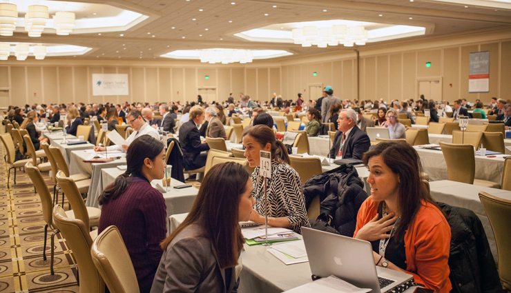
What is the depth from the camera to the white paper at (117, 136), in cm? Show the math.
Opposite edges: (108, 131), (122, 145)
Actual span parallel to the image plane ≈ 28.2 cm
Span in the image = √((122 - 108)² + (145 - 131)²) = 20 px
Focal length ≈ 510 px
Depth = focal length · actual span / span in the image = 510 · 28.2 / 20 = 719.1 cm
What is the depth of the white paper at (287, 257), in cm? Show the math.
Opposite edges: (266, 250), (308, 259)
Actual span parallel to the image plane ≈ 21.6 cm
Span in the image = √((308 - 266)² + (259 - 250)²) = 43 px
Depth = focal length · actual span / span in the image = 510 · 21.6 / 43 = 256.2 cm
